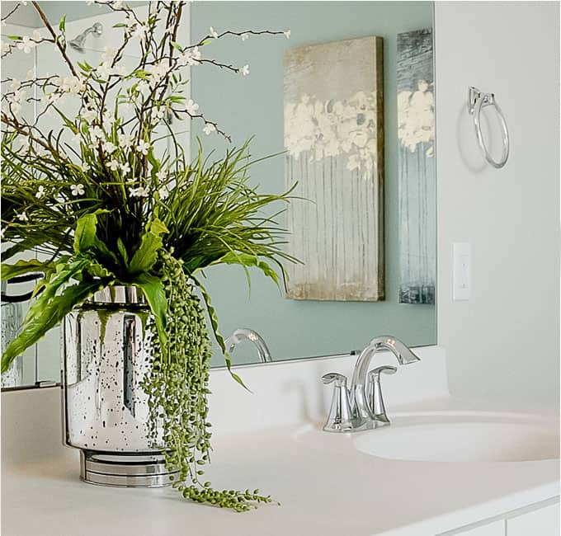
Tell me the distance from the viewpoint to the silver mercury glass vase. Round it.
about 2.1 m
Say which is nearer to the lens: the string of pearls plant at pixel (x=187, y=395) or the white light switch plate.
the string of pearls plant
Please tell me the depth of the chrome towel ring as seen from the camera. Round it.
about 2.9 m
How much larger is the depth of pixel (x=511, y=152) than that of pixel (x=234, y=96)? Round it.
about 0.5 m
Depth reading at pixel (x=280, y=34)? Round it.
about 2.6 m
Can you tell how far pixel (x=27, y=284) is from the camera? Round it.
about 2.2 m
